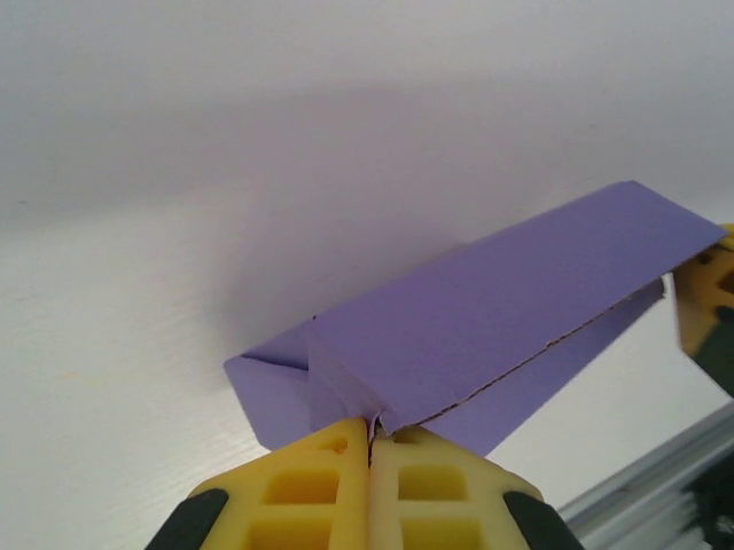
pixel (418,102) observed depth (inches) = 10
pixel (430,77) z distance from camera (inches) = 10
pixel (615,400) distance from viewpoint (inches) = 12
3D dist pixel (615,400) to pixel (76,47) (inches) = 15
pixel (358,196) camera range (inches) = 9
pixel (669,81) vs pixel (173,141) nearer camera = pixel (173,141)
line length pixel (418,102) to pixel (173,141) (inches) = 5
